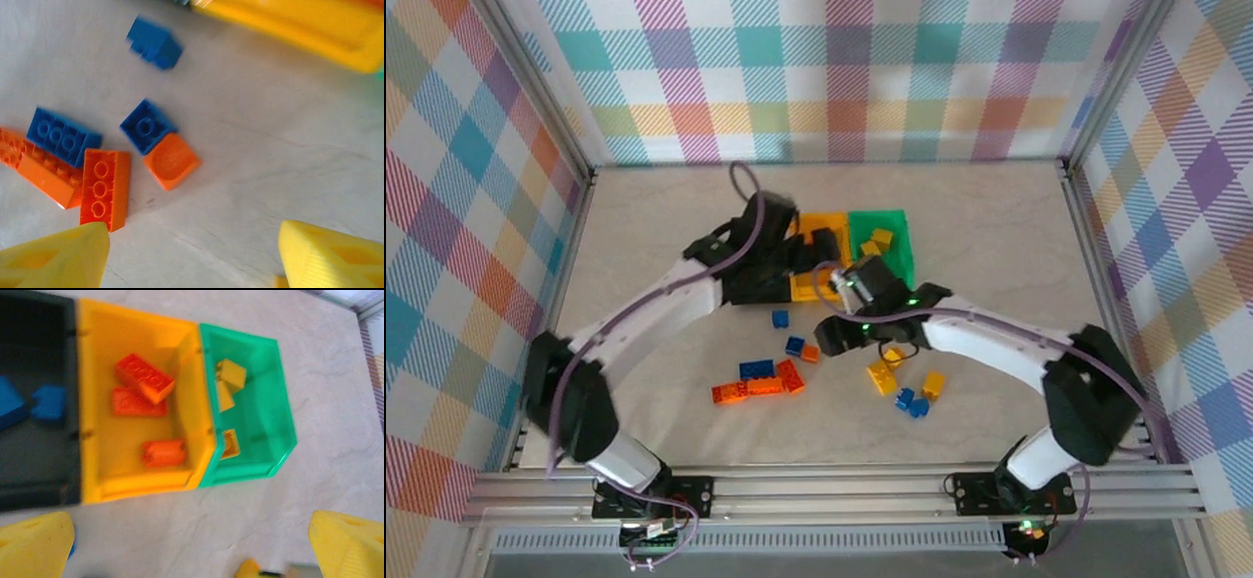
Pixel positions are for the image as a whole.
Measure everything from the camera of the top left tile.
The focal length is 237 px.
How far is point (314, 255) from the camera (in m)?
0.068
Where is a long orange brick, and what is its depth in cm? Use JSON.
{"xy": [105, 187], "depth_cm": 18.9}
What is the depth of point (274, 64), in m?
0.173
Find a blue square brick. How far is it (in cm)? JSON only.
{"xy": [145, 126], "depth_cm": 18.4}
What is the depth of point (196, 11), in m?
0.194
